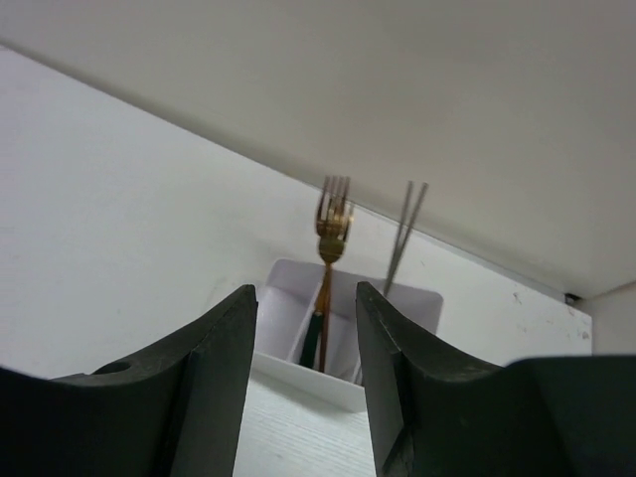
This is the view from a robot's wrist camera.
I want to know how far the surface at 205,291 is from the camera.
0.418 metres
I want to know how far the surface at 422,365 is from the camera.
0.071 metres
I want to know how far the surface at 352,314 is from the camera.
0.423 metres
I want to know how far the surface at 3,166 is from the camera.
0.433 metres
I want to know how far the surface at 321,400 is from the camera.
0.392 metres
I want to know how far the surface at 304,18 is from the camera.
0.339 metres
